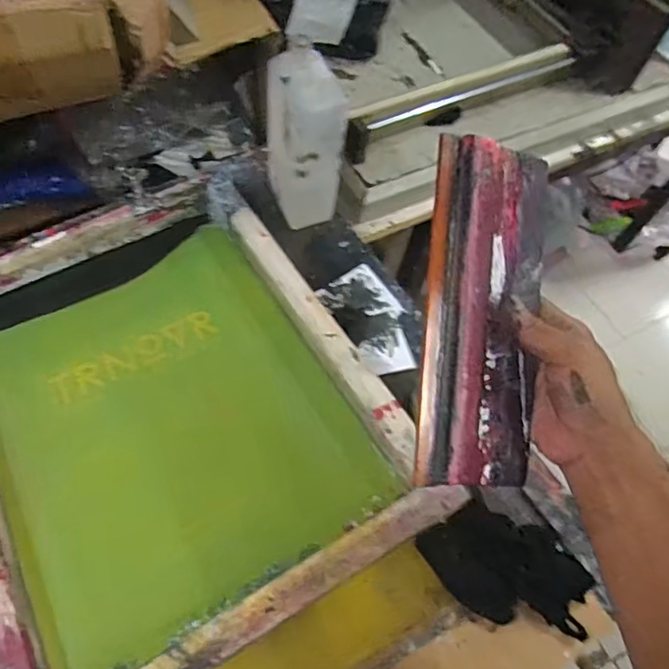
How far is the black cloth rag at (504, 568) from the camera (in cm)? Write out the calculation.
Endpoints: (422, 531), (584, 602)
True size ~ 17.3 cm
Size in pixels = sqrt((584 - 422)**2 + (602 - 531)**2) = 177 px
Focal length ~ 540 px
Depth = focal length * true size / size in pixels = 540 * 17.3 / 177 = 52.8 cm
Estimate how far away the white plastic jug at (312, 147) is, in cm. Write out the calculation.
Endpoints: (306, 45), (306, 227)
True size ~ 22.2 cm
Size in pixels = 227 - 45 = 182 px
Depth = focal length * true size / size in pixels = 540 * 22.2 / 182 = 65.9 cm
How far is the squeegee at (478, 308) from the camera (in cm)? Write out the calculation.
Endpoints: (493, 139), (471, 486)
True size ~ 24.4 cm
Size in pixels = sqrt((493 - 471)**2 + (486 - 139)**2) = 348 px
Depth = focal length * true size / size in pixels = 540 * 24.4 / 348 = 37.9 cm
